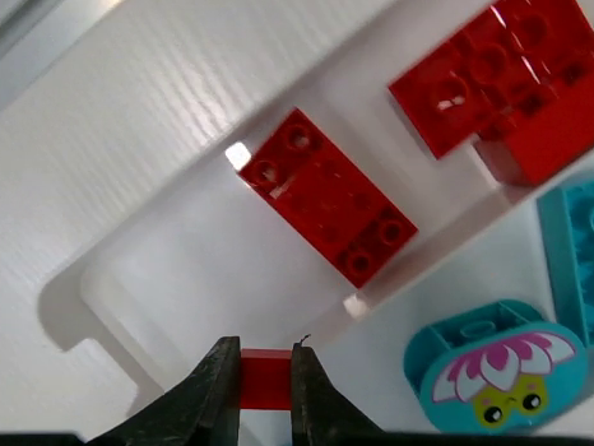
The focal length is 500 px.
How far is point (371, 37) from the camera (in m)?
0.185
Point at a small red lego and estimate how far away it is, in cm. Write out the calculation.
Pixel: (302, 175)
Edge pixels: (267, 140), (388, 258)
Size in pixels = sqrt((388 - 267)^2 + (258 - 140)^2) = 169 px
Physical size: about 6.2 cm
Distance = focal length * physical size / size in pixels = 500 * 6.2 / 169 = 18.3 cm
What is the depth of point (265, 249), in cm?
20.6
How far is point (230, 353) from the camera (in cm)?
13.1
